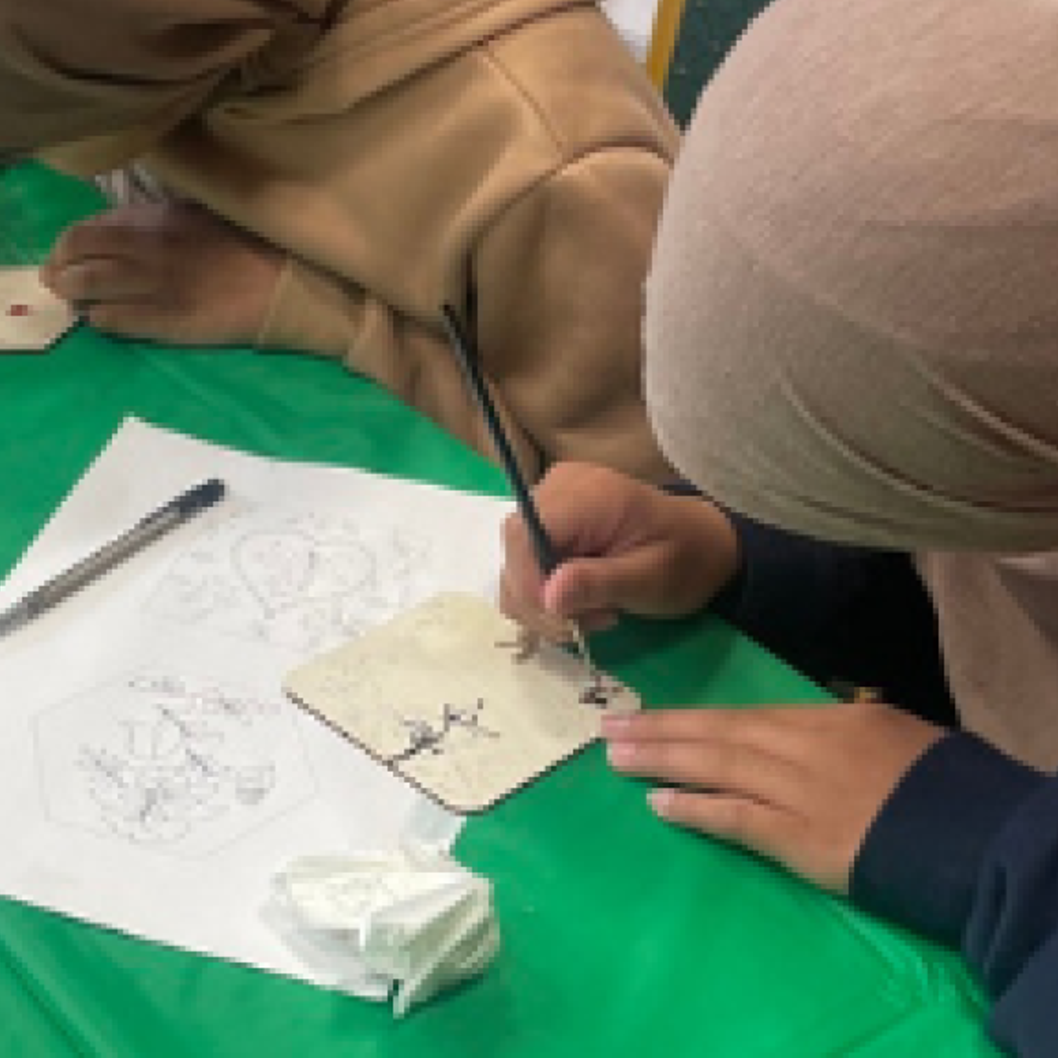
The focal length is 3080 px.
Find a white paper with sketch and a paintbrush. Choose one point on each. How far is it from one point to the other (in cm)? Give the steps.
White paper with sketch: pixel (164, 704), depth ~ 105.9 cm
Paintbrush: pixel (509, 463), depth ~ 111.4 cm
Gap across the image ~ 14.6 cm
Depth gap = 111.4 - 105.9 = 5.5 cm
Straight-line distance = sqrt(gap across the image**2 + depth gap**2) = sqrt(14.6**2 + 5.5**2) = 15.6 cm
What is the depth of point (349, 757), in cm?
103.8
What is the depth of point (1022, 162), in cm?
88.8
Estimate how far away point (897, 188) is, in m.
0.897
